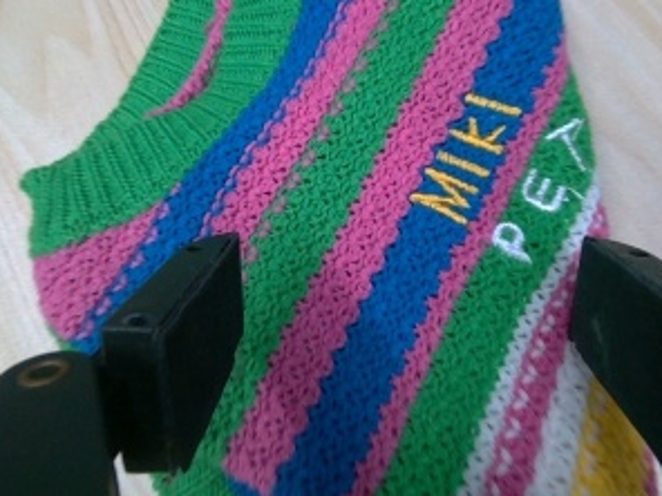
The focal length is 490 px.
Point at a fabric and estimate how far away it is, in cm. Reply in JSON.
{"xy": [347, 119], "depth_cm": 10.5}
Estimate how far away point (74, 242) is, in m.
0.121
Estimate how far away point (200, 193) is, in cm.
10.3
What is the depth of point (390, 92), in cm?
10.7
